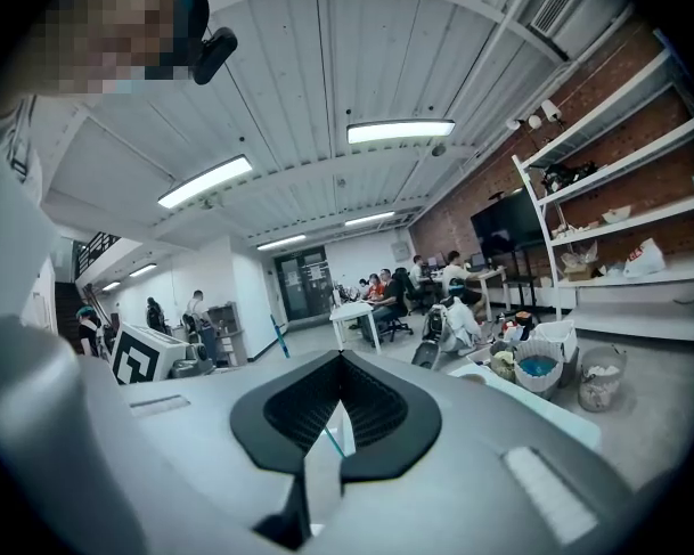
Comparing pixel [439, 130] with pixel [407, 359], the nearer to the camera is pixel [439, 130].
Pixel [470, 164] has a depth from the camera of 241 cm.
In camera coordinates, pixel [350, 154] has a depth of 214 cm.
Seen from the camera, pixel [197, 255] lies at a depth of 333 cm.
